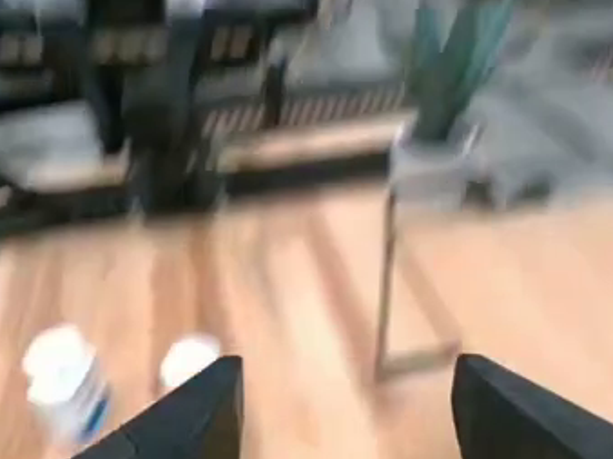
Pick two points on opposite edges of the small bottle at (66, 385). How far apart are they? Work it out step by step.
Real span ≈ 5.8 cm
Opposite edges: (28, 400), (101, 373)
Apparent span = sqrt((101 - 28)^2 + (400 - 373)^2) = 78 px
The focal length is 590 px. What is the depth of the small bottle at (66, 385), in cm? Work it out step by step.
Distance from the camera = focal length * real span / apparent span = 590 * 5.8 / 78 = 43.9 cm
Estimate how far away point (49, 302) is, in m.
0.661
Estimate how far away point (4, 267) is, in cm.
72.9
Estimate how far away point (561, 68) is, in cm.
350.1
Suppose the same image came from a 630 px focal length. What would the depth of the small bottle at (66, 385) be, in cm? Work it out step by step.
Distance from the camera = focal length * real span / apparent span = 630 * 5.8 / 78 = 46.8 cm
